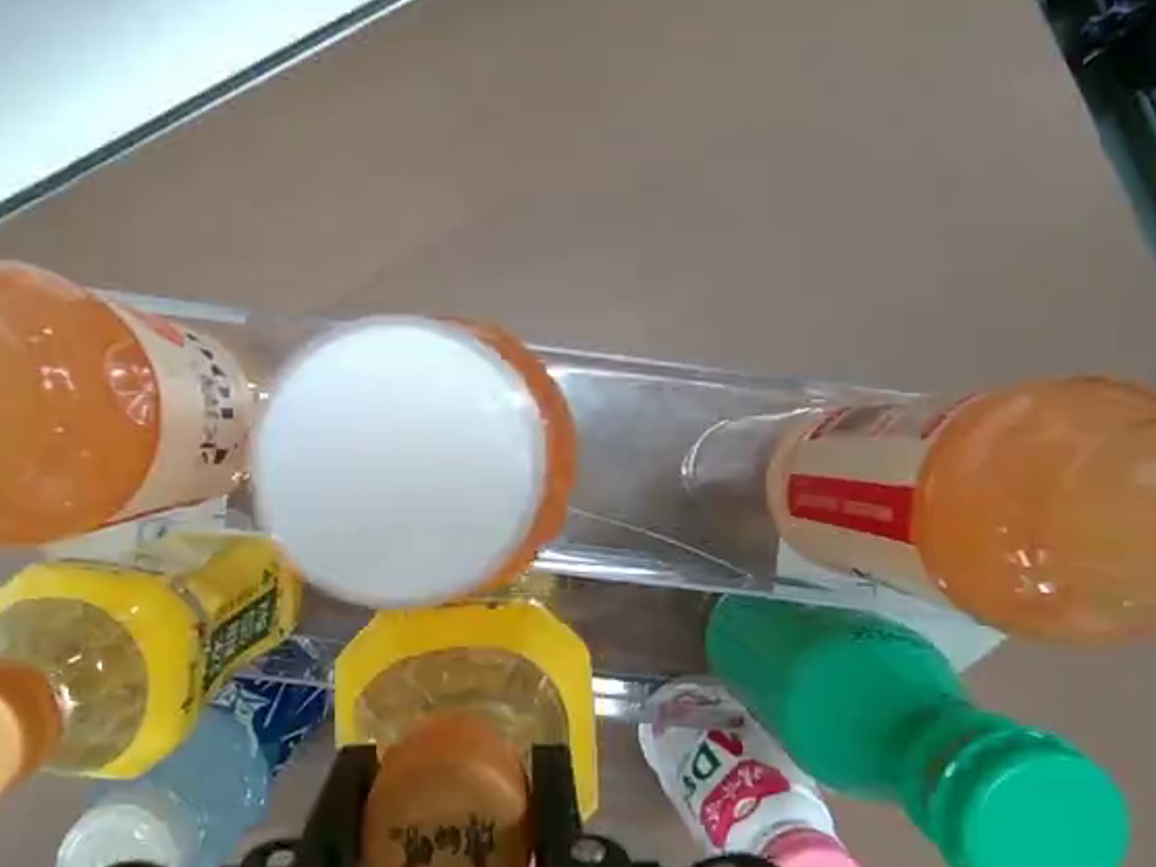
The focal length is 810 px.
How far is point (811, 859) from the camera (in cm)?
30.1
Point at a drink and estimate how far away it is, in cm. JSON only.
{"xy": [1011, 504], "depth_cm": 18.0}
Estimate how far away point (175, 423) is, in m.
0.201
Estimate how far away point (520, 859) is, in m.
0.128
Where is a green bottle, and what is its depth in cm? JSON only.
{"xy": [863, 701], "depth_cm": 26.2}
